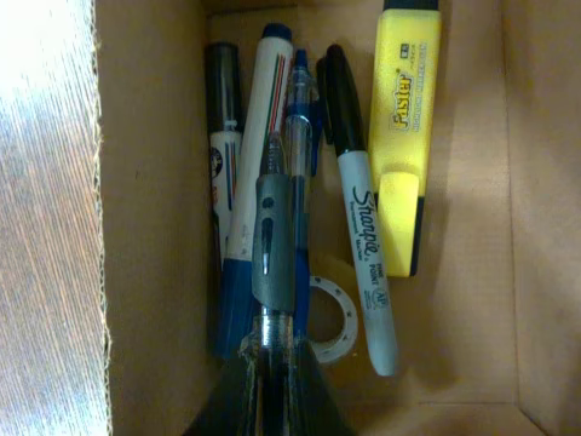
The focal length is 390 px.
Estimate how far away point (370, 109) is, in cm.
16.9
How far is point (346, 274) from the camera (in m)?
0.17
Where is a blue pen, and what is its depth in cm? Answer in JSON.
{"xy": [304, 95], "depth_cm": 16.9}
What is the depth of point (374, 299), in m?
0.15
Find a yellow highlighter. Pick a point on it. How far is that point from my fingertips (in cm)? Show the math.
Where the fingertips would meet: at (274, 360), depth: about 9.5 cm
Yellow highlighter: at (408, 23), depth: about 16.2 cm
Ahead = object depth - fingertip depth = 16.2 - 9.5 = 6.7 cm
Right of the fingertips: about 5.6 cm
Down from the fingertips: about -11.5 cm
Distance = sqrt(ahead^2 + right^2 + down^2) = sqrt(6.7^2 + 5.6^2 + (-11.5)^2) = 14.4 cm
